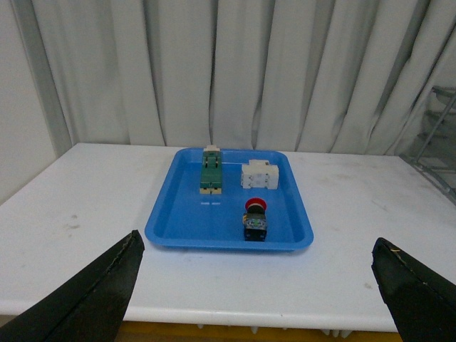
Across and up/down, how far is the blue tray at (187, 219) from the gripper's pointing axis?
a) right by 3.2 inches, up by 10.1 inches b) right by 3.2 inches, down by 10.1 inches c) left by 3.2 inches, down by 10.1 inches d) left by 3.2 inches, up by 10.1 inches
c) left by 3.2 inches, down by 10.1 inches
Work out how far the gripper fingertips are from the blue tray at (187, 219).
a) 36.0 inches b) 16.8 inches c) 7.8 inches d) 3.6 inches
b) 16.8 inches
